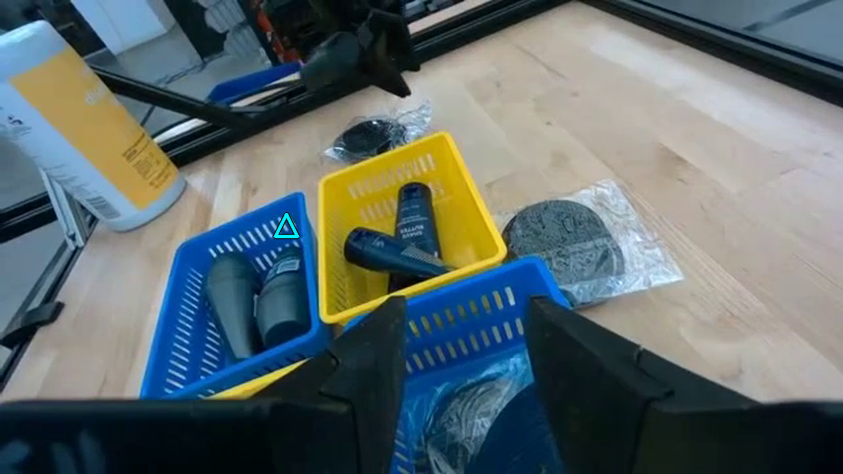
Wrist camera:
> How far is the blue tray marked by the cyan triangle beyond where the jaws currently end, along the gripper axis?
23.9 cm.
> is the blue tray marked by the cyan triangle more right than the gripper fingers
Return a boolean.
False
